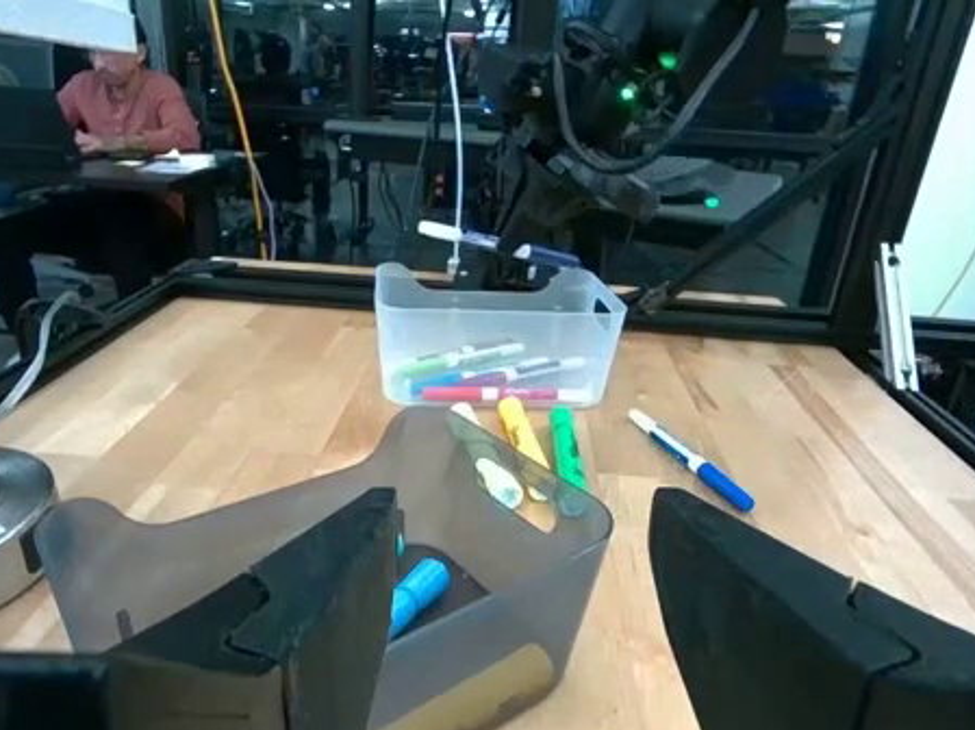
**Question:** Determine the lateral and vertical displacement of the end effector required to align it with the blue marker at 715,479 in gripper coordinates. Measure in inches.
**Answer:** right 6.3 and down 5.9

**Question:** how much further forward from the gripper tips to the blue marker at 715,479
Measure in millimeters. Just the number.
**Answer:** 312

